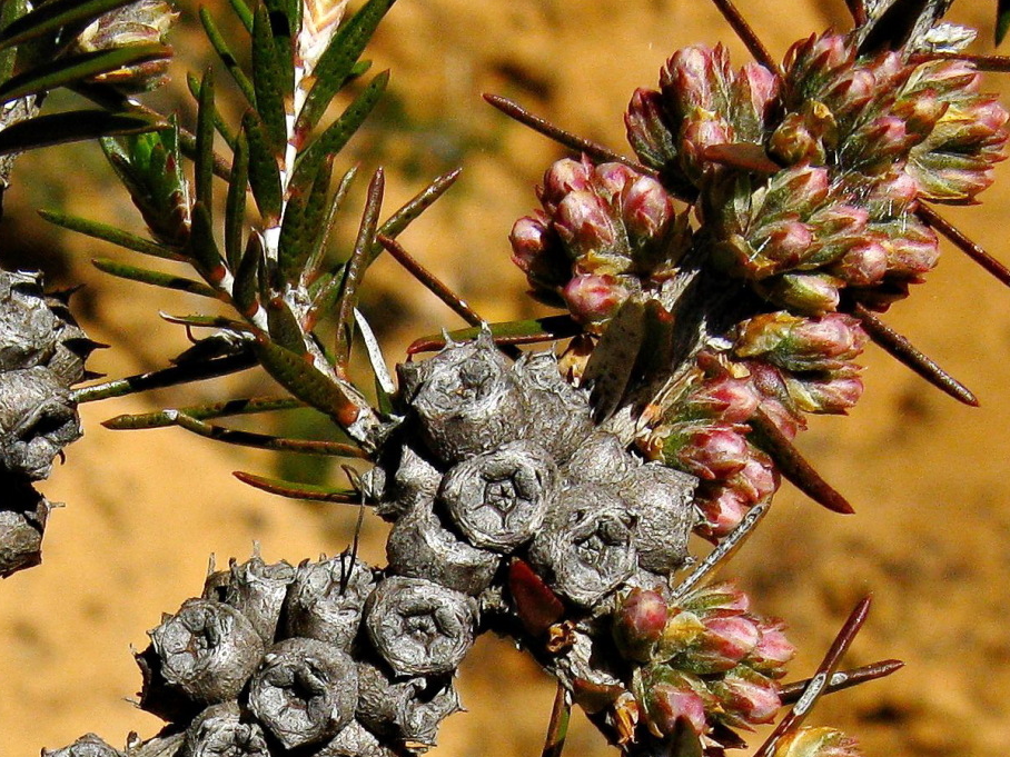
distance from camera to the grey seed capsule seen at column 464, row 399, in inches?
2.6
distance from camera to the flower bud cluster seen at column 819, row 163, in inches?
2.7
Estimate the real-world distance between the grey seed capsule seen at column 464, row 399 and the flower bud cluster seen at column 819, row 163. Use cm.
1.7
